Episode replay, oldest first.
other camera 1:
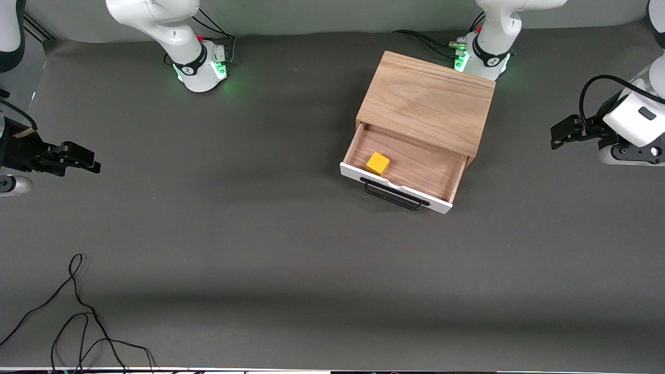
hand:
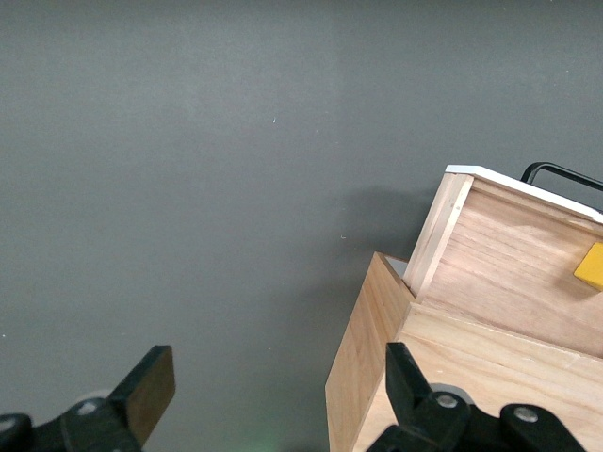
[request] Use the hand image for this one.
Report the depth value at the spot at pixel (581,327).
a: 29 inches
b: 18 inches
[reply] b
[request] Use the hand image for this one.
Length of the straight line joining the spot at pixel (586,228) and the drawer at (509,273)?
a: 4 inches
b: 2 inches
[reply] a
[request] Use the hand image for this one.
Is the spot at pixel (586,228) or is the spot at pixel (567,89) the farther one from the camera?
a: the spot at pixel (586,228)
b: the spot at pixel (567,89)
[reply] b
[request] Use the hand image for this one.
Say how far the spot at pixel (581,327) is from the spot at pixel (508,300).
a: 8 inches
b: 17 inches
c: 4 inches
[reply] c
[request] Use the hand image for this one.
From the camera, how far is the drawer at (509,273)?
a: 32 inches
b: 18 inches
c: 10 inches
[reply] b
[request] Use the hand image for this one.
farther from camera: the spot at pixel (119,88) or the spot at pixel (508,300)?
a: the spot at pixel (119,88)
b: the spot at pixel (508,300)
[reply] a
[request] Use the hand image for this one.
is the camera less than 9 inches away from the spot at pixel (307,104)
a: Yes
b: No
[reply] b
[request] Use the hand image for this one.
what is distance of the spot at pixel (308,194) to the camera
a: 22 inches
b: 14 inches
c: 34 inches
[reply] a
